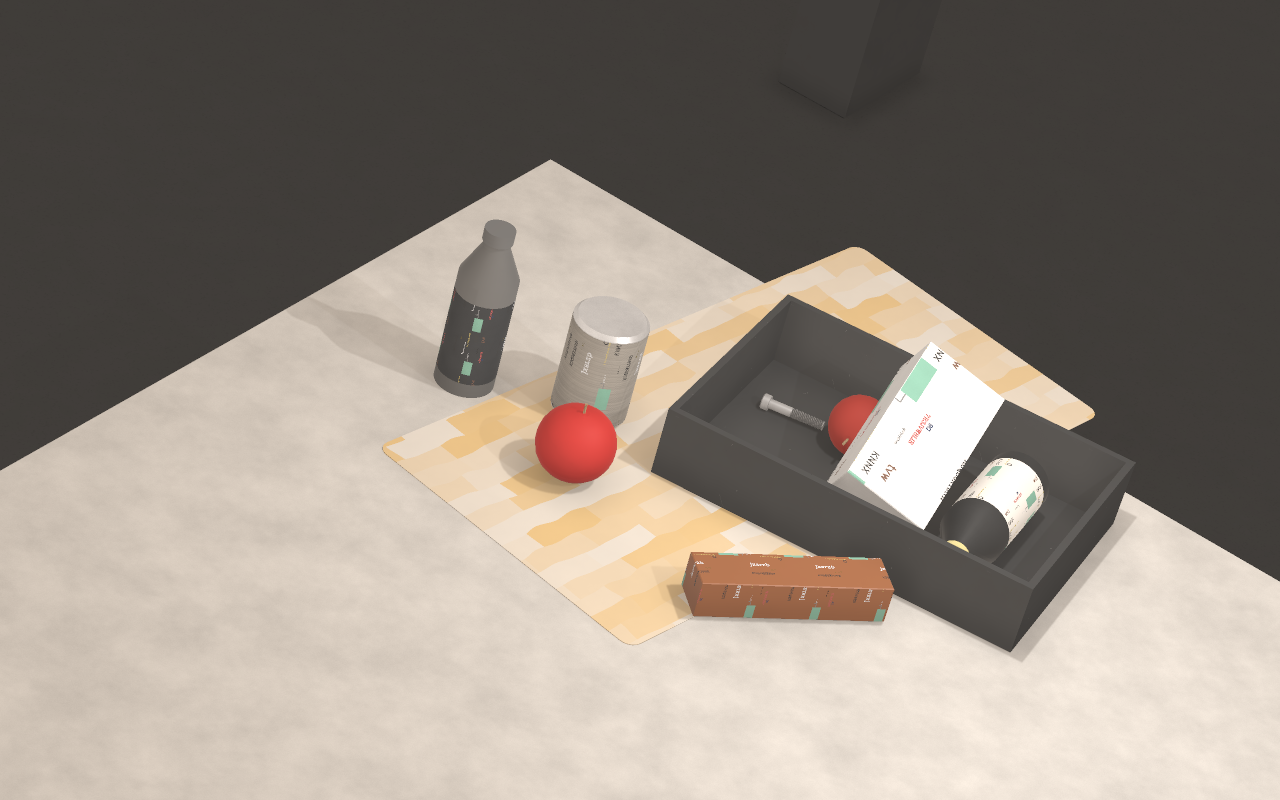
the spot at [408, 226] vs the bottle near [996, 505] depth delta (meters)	1.63
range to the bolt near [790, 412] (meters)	3.83
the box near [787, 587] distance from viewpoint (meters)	3.56
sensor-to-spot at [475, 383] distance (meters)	3.74
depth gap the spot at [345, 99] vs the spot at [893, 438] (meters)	1.87
